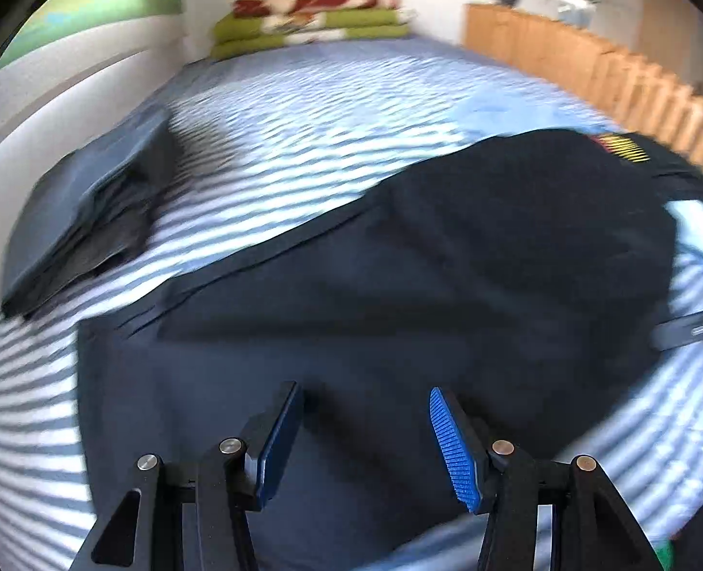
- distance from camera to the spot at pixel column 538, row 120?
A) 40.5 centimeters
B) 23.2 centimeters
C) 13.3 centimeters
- A
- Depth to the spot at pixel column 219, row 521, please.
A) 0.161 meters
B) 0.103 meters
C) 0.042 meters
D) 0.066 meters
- C
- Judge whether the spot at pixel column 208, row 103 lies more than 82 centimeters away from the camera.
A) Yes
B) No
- B
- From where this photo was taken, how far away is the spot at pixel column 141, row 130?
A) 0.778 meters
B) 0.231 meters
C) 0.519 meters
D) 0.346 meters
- B
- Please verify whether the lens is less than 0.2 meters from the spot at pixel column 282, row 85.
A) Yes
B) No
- B
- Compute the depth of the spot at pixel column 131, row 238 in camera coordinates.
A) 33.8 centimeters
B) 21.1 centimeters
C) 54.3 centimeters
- B
